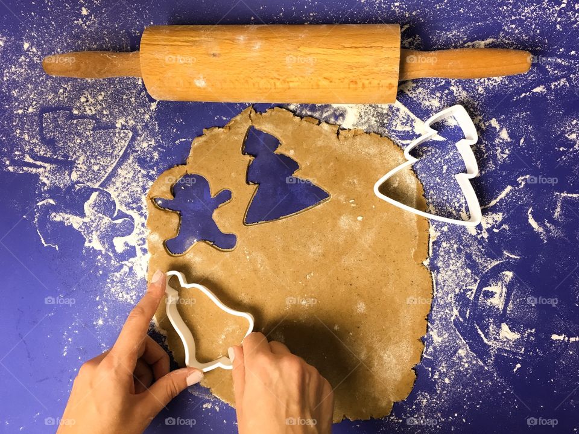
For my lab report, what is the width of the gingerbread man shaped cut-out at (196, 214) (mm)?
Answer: approximately 61 mm
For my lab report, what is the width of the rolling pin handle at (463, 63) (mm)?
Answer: approximately 23 mm
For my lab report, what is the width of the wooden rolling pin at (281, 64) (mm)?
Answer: approximately 58 mm
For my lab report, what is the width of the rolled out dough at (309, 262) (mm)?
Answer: approximately 260 mm
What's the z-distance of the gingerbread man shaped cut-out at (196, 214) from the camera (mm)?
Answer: approximately 490 mm
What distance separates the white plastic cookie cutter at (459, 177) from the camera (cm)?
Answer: approximately 47.0 cm
